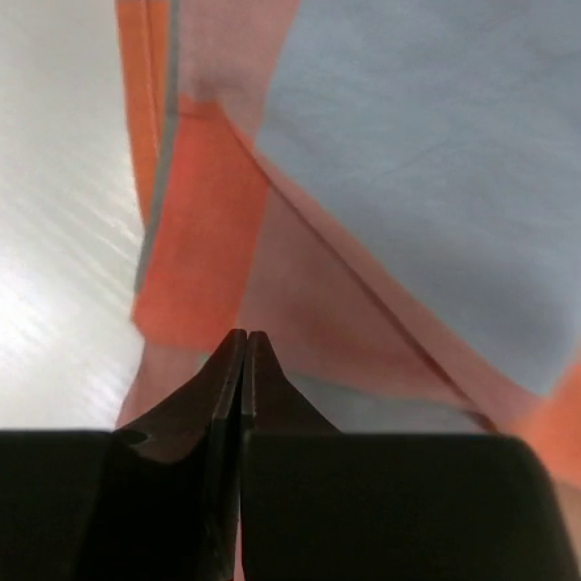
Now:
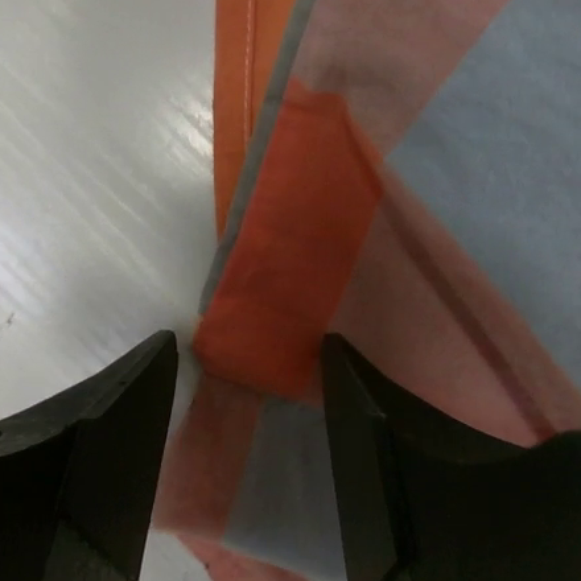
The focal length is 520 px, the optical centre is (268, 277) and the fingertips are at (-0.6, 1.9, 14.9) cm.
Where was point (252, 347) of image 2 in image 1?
[182, 314]
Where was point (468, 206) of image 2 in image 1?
[315, 168]
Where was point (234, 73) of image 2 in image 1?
[140, 96]
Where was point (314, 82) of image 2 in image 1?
[195, 94]
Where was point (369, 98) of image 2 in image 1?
[232, 99]
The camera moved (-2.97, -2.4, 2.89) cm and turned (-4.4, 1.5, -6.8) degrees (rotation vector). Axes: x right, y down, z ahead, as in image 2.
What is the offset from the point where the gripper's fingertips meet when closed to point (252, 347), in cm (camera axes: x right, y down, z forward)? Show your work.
In image 1: (182, 314)
Lens distortion: small
Corrected for the turn = (182, 314) rotated by (4.4, -1.5, 6.8) degrees = (167, 263)
Parallax in x = 167 − 252 = -85 px
Pixels from centre = 167 − 268 = -101 px
Depth = (focal length × move right − pixels from centre × move ahead) ÷ parallax = (520 × (-2.97) − (-101) × 2.89) ÷ (-85) = (-1544.4 − (-291.89)) ÷ (-85) = -1252.51 ÷ (-85) = 14.7 cm
Right of the camera = (x − centre x) × depth ÷ focal length = (252 − 268) × 14.7 ÷ 520 = -0.5 cm
Down from the camera = (y − centre y) × depth ÷ focal length = (347 − 277) × 14.7 ÷ 520 = 2.0 cm
Offset = (right, down, depth) − fingertips = (-0.5, 2.0, 14.7) − (-0.6, 1.9, 14.9) = (0.1, 0.1, -0.2) cm
Between the fingers? yes
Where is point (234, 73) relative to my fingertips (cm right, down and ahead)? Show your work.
In image 1: (140, 96)
Lens distortion: small
Corrected for the turn = (140, 96) rotated by (4.4, -1.5, 6.8) degrees = (147, 33)
Parallax in x = 147 − 234 = -87 px
Pixels from centre = 147 − 268 = -121 px
Depth = (focal length × move right − pixels from centre × move ahead) ÷ parallax = (520 × (-2.97) − (-121) × 2.89) ÷ (-87) = (-1544.4 − (-349.69)) ÷ (-87) = -1194.71 ÷ (-87) = 13.7 cm
Right of the camera = (x − centre x) × depth ÷ focal length = (234 − 268) × 13.7 ÷ 520 = -0.9 cm
Down from the camera = (y − centre y) × depth ÷ focal length = (73 − 277) × 13.7 ÷ 520 = -5.4 cm
Offset = (right, down, depth) − fingertips = (-0.9, -5.4, 13.7) − (-0.6, 1.9, 14.9) = (-0.3, -7.3, -1.2) cm
Between the fingers? no
